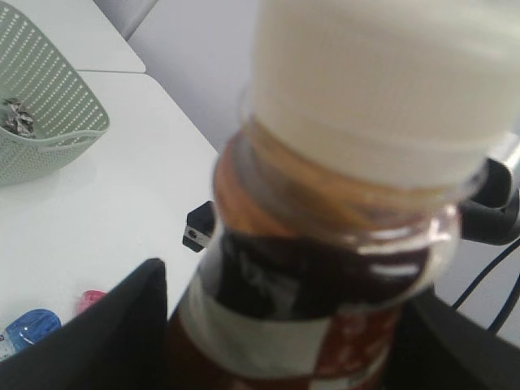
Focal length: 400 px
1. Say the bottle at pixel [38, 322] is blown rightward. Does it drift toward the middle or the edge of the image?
the middle
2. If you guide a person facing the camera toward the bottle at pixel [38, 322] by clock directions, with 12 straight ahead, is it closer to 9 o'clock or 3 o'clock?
3 o'clock
